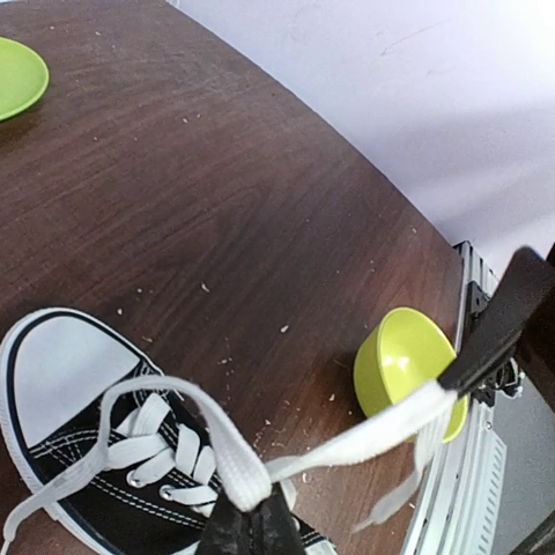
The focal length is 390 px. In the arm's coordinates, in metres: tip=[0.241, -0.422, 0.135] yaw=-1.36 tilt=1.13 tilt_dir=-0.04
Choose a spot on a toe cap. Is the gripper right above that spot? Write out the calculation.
Toe cap: pixel (64, 370)
Spot straight below the gripper: (158, 507)
Offset right in the picture ≈ -0.054 m
Offset up in the picture ≈ 0.053 m
Picture right, in the arm's axes = (cos(yaw), sin(yaw)) = (cos(-1.36), sin(-1.36)) = (0.209, -0.978)
Picture up, in the arm's axes = (-sin(yaw), cos(yaw)) = (0.978, 0.209)
Move = offset right × picture right + offset up × picture up = -0.054 × (0.209, -0.978) + 0.053 × (0.978, 0.209) = (0.041, 0.064) m
Goal = tip + move = (0.241, -0.422) + (0.041, 0.064) = (0.282, -0.358) m
Distance to move = √(0.041² + 0.064²) = 0.076 m
Lined up (within 0.02 m)? 0.076 ≥ 0.02, so no
